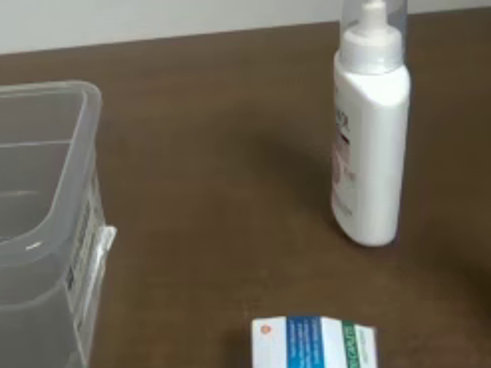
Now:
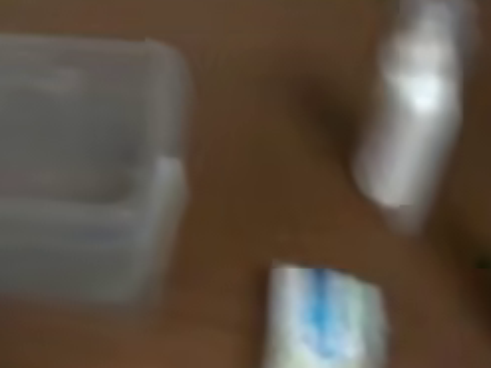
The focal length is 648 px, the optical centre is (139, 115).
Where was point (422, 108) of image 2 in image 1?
[389, 101]
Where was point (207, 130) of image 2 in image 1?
[156, 197]
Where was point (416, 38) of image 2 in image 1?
[365, 25]
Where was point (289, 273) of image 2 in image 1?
[267, 323]
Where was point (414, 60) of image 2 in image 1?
[368, 49]
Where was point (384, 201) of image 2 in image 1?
[372, 240]
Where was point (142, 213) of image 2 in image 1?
[59, 247]
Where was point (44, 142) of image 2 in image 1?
out of view
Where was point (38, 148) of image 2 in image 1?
out of view
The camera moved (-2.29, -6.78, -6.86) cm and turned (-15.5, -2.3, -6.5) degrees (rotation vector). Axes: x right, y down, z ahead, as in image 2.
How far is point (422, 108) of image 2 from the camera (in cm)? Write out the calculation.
In image 1: (389, 101)
Lens distortion: small
Without the rotation = (389, 101) rotated by (15.5, 2.3, 6.5) degrees = (440, -49)
Parallax in y = -49 - 108 = -157 px
Pixels from centre = -49 - 115 = -164 px
Depth = (focal length * move down - pixels from centre * move ahead) / parallax = (648 * (-6.78) - (-164) * (-6.86)) / (-157) = (-4393.44 - 1125.04) / (-157) = -5518.48 / (-157) = 35.1 cm
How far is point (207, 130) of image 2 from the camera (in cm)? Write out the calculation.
In image 1: (156, 197)
Lens distortion: small
Without the rotation = (156, 197) rotated by (15.5, 2.3, 6.5) degrees = (183, 24)
Parallax in y = 24 - 130 = -106 px
Pixels from centre = 24 - 115 = -91 px
Depth = (focal length * move down - pixels from centre * move ahead) / parallax = (648 * (-6.78) - (-91) * (-6.86)) / (-106) = (-4393.44 - 624.26) / (-106) = -5017.7 / (-106) = 47.3 cm
